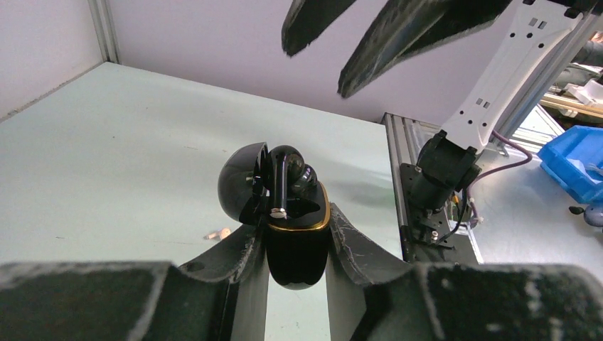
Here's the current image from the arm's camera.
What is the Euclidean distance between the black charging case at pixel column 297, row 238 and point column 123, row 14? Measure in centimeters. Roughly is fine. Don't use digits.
eighty-five centimetres
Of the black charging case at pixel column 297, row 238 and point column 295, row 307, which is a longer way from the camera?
point column 295, row 307
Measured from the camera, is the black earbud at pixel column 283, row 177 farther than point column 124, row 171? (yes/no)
no
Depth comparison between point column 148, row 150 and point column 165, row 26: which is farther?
point column 165, row 26
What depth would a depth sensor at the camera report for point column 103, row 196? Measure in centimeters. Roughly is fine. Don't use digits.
forty-five centimetres
